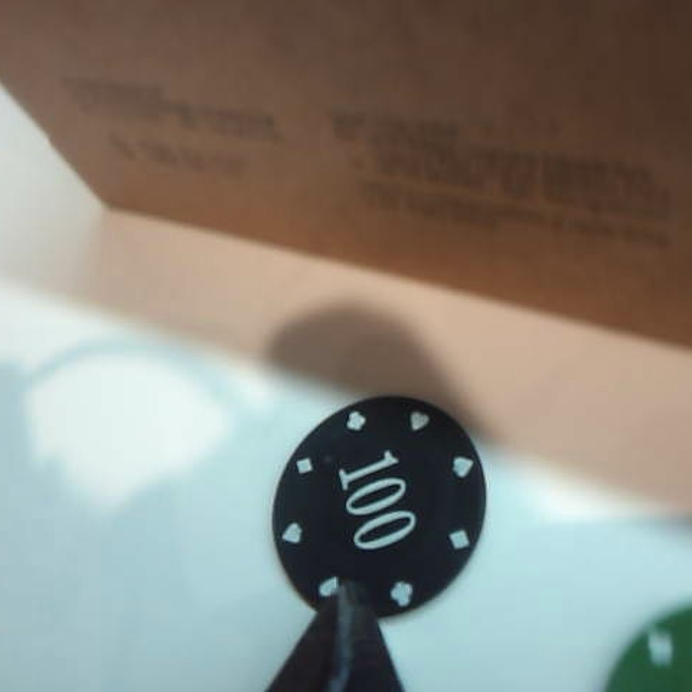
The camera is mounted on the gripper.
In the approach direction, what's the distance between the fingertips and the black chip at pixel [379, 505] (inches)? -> About 0.8 inches
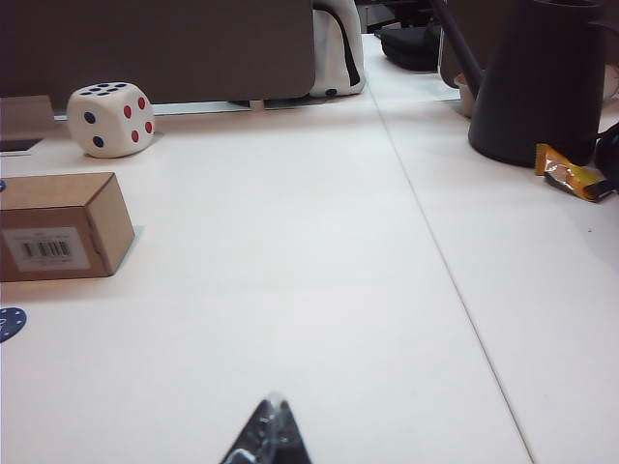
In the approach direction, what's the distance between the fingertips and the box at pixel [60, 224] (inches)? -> About 9.0 inches
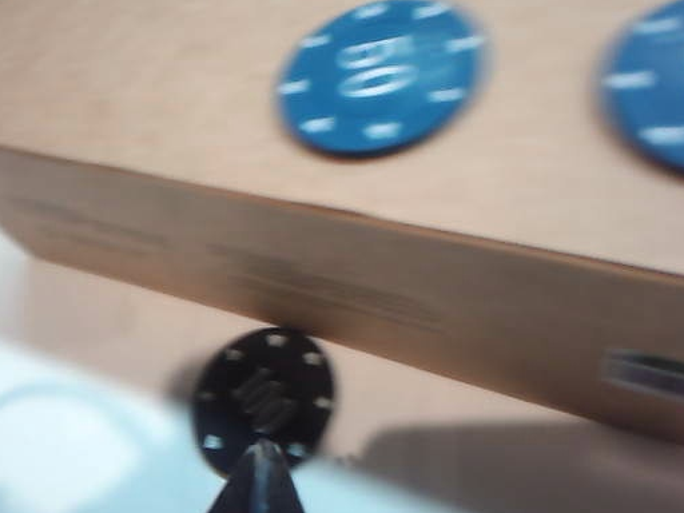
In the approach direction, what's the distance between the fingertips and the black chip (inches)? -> About 1.9 inches
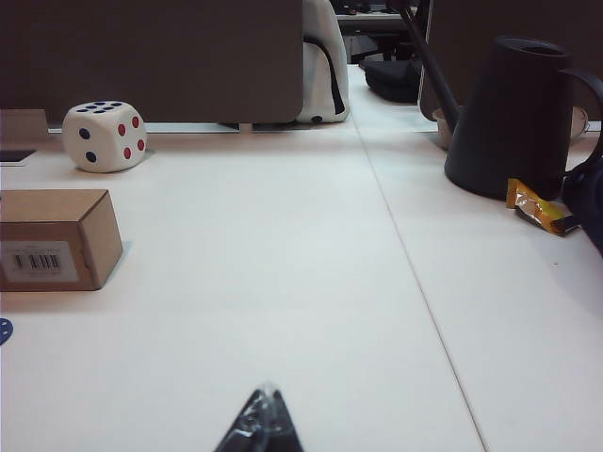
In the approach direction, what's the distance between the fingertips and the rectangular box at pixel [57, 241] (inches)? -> About 8.8 inches
